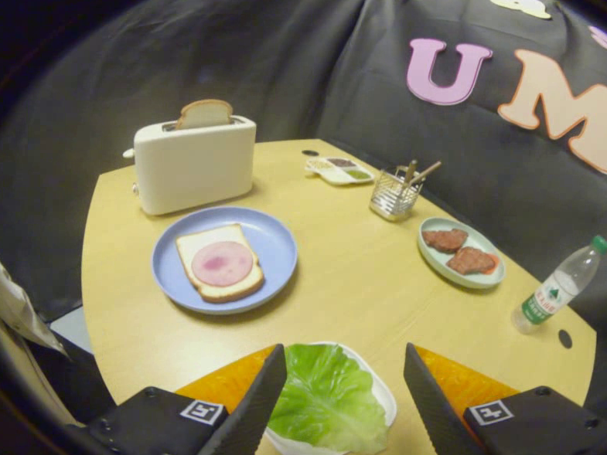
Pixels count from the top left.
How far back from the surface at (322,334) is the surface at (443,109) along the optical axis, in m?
0.340 m

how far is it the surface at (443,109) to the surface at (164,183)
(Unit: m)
0.780 m

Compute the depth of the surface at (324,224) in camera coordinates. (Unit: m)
0.493 m

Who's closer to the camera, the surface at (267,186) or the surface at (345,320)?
the surface at (345,320)

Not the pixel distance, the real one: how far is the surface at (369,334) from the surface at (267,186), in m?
0.439 m

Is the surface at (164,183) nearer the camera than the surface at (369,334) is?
no

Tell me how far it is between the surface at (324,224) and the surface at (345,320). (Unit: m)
0.237 m

